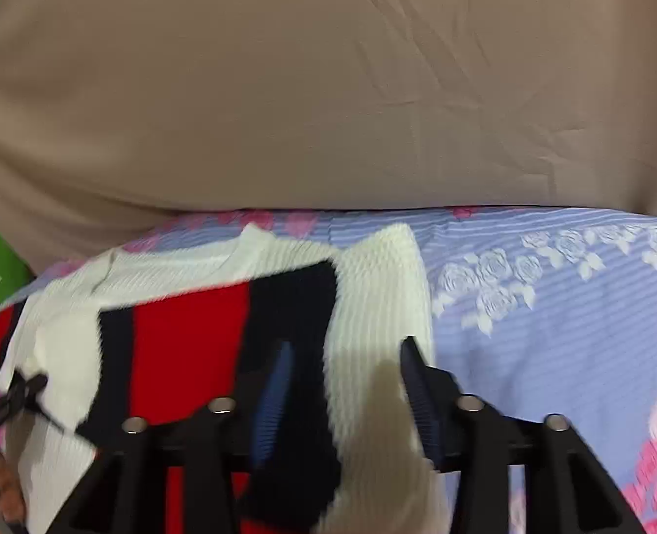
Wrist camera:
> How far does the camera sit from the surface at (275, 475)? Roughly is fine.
About 0.13 meters.
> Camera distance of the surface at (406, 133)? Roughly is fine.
Maybe 0.19 meters.
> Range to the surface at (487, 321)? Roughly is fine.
Close to 0.16 meters.
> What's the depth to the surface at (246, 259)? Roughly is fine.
About 0.25 meters from the camera.
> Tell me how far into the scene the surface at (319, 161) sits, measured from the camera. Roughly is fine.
Its depth is about 0.23 meters.
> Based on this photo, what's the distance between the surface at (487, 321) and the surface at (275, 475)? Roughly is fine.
That's roughly 0.15 meters.
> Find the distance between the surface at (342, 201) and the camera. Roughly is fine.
Estimated at 0.26 meters.
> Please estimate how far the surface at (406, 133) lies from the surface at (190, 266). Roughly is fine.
Roughly 0.21 meters.
